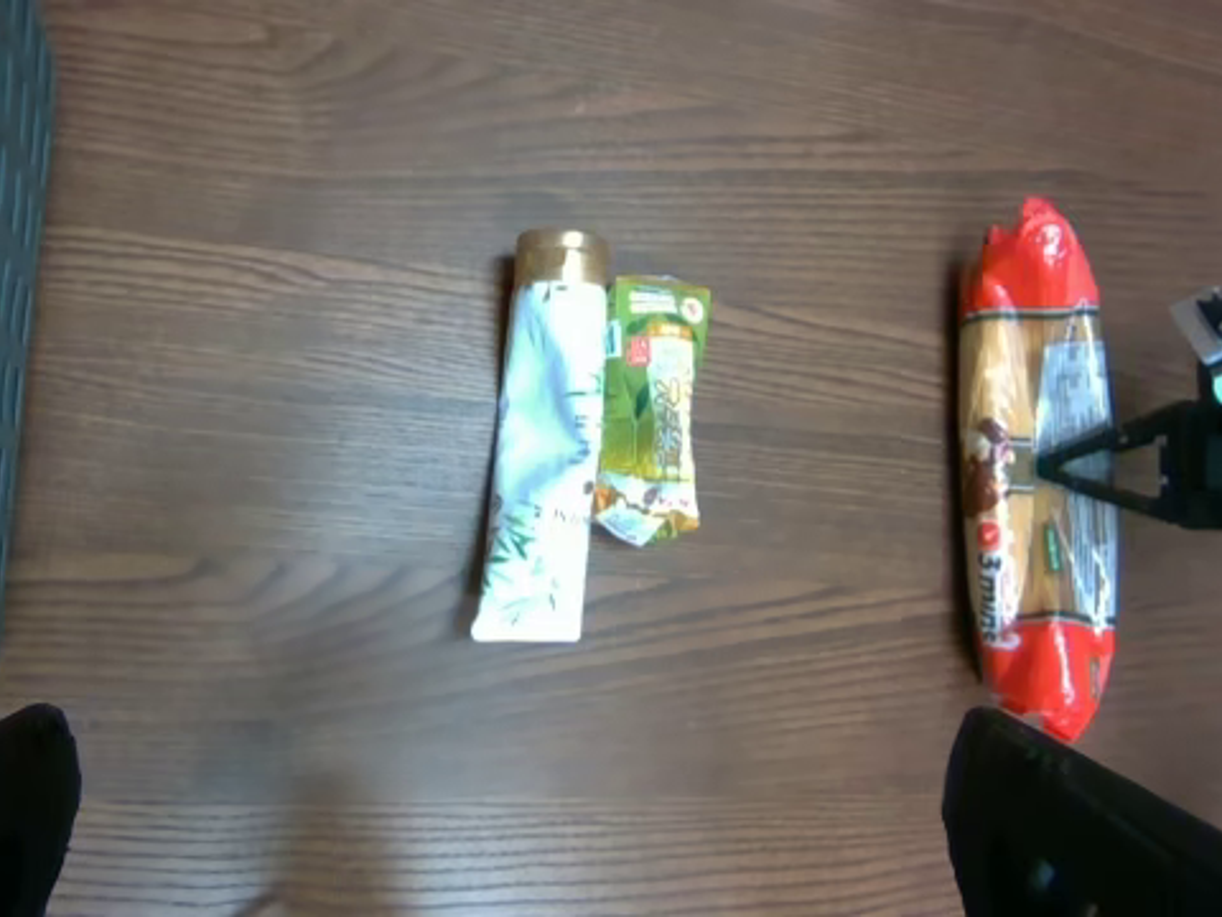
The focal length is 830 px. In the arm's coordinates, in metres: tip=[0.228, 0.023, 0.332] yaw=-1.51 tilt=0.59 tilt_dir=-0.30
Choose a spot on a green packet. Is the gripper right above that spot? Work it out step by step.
Green packet: pixel (655, 306)
Going straight down, the gripper lands at: (344, 582)
Gap right in the image ≈ 0.153 m
Gap up in the image ≈ 0.145 m
Image right, in the arm's axes = (cos(yaw), sin(yaw)) = (cos(-1.51), sin(-1.51)) = (0.061, -0.998)
Image up, in the arm's axes = (-sin(yaw), cos(yaw)) = (0.998, 0.061)
Move = gap right × image right + gap up × image up = 0.153 × (0.061, -0.998) + 0.145 × (0.998, 0.061) = (0.154, -0.144) m
New position = tip + move = (0.228, 0.023) + (0.154, -0.144) = (0.382, -0.121) m
Distance to move = √(0.154² + (-0.144)²) = 0.211 m
Lined up (within 0.02 m)? 0.211 ≥ 0.02, so no
